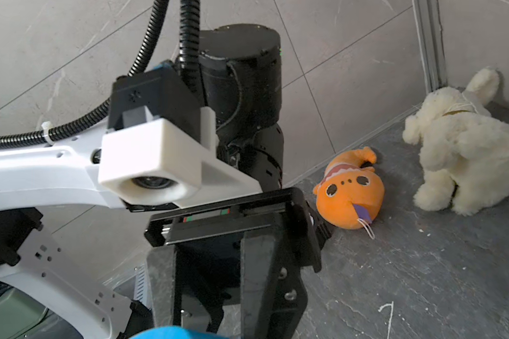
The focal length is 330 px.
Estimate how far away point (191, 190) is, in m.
0.142
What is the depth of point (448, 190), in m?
0.525
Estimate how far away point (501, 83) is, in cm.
61.4
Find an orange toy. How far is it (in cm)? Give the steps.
Pixel: (348, 192)
Edges: (324, 174), (382, 199)
Apparent span = √((382 - 324)² + (199 - 174)²) = 63 px
True span ≈ 10.7 cm
Depth = focal length × true span / apparent span = 330 × 10.7 / 63 = 56.0 cm
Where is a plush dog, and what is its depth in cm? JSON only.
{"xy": [475, 154], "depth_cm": 46.9}
